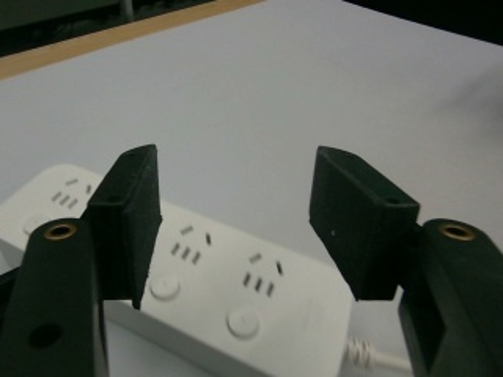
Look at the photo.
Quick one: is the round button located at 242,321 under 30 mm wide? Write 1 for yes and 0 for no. 1
